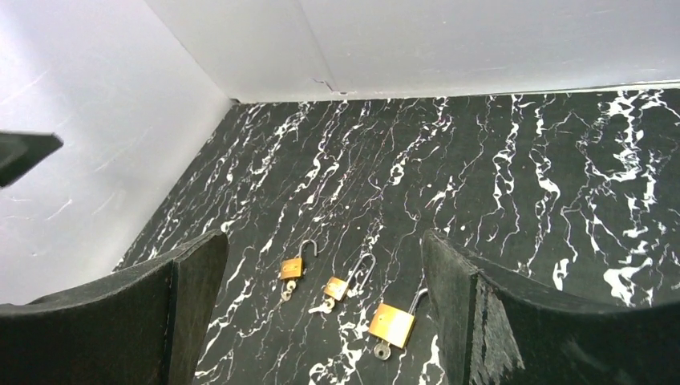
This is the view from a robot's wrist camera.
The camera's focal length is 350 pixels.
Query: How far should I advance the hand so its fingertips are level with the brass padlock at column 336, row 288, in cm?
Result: approx. 13.0 centimetres
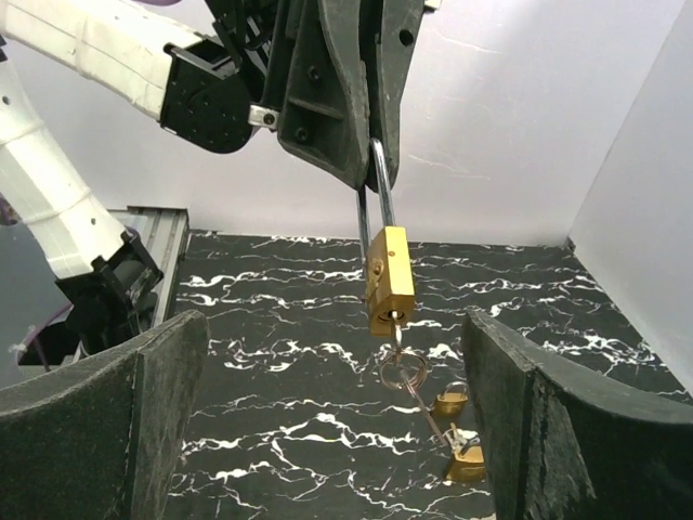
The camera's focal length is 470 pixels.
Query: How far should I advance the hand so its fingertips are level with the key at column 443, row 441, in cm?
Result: approx. 10.3 centimetres
